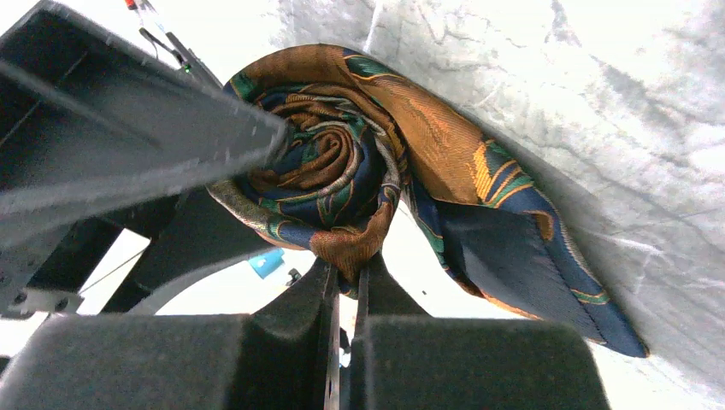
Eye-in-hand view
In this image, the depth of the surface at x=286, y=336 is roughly 41 mm.
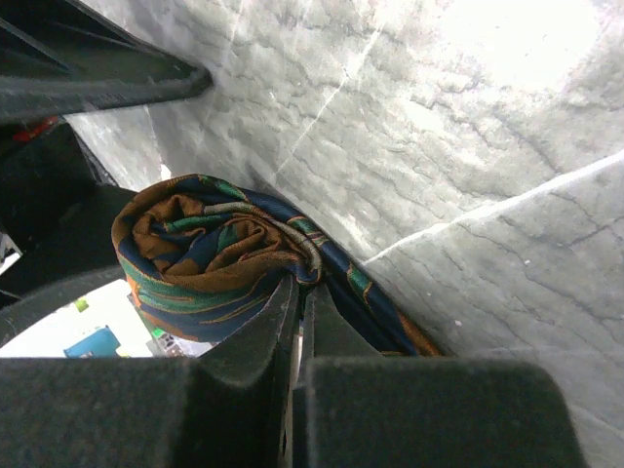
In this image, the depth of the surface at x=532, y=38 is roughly 60 mm.
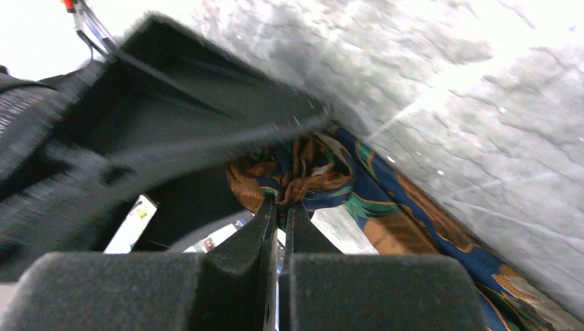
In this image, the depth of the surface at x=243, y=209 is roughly 163 mm.
